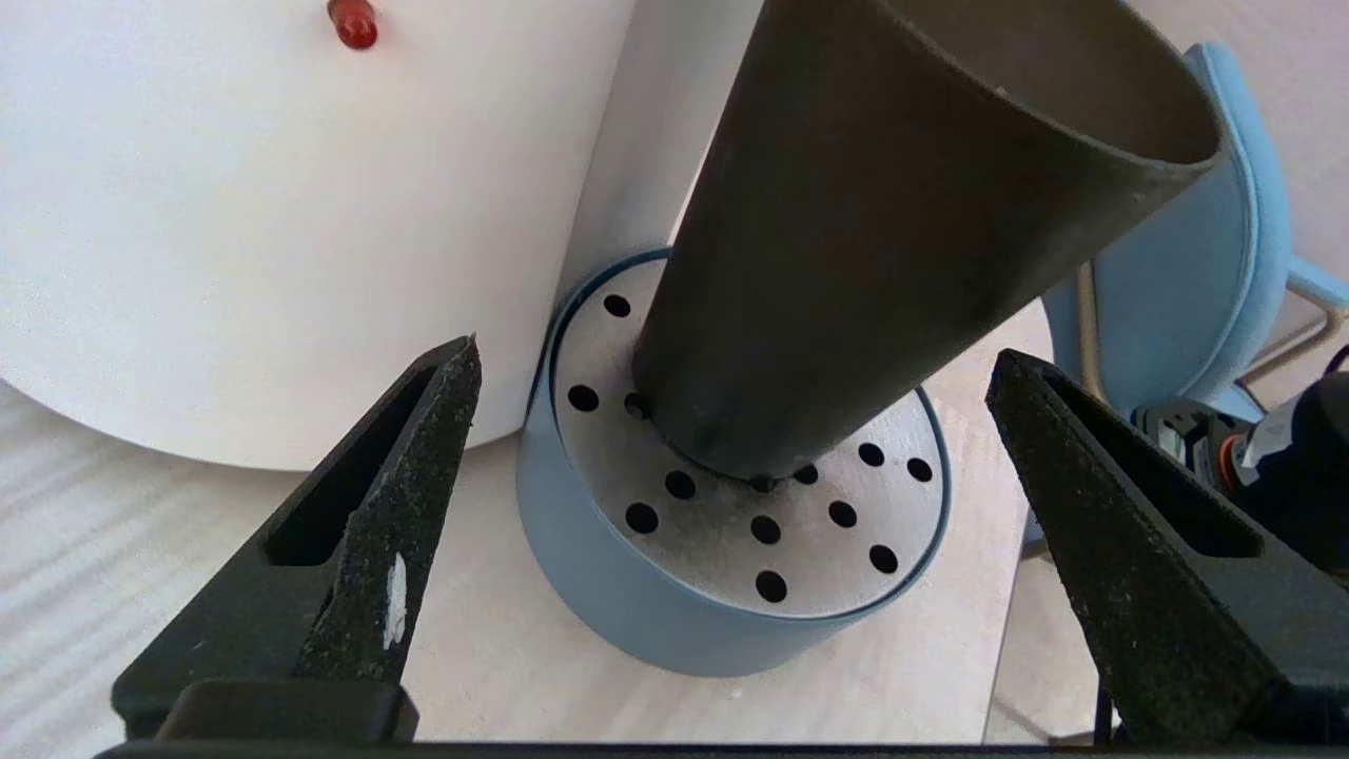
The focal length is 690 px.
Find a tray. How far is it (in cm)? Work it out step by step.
Position in the image: (632, 589)
Endpoints: (532, 387), (903, 594)
Span in pixels = sqrt((903 - 532)**2 + (594 - 387)**2) = 425 px
Physical span ~ 10.7 cm
Distance from the camera = focal length * physical span / span in pixels = 690 * 10.7 / 425 = 17.4 cm
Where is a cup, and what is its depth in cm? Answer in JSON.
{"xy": [896, 233], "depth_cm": 10.4}
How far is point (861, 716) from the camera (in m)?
0.202
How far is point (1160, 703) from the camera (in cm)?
7.7
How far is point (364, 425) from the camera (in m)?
0.094
